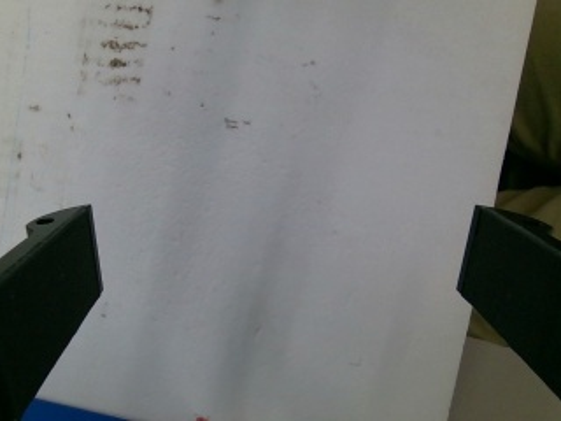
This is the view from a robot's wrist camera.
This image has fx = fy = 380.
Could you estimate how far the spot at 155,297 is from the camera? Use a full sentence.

From the viewpoint of this photo, the spot at 155,297 is 23.4 centimetres away.

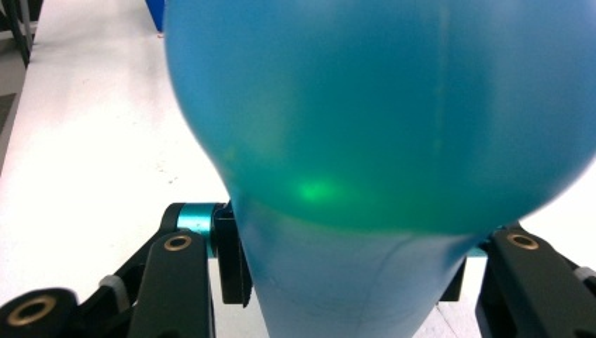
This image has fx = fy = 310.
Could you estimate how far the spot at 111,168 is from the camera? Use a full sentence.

From the viewpoint of this photo, the spot at 111,168 is 23.8 centimetres away.

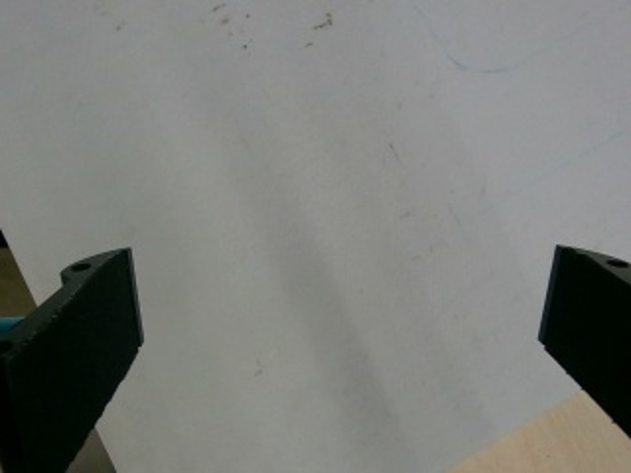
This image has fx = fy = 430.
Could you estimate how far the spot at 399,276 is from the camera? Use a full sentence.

From the viewpoint of this photo, the spot at 399,276 is 26.7 centimetres away.

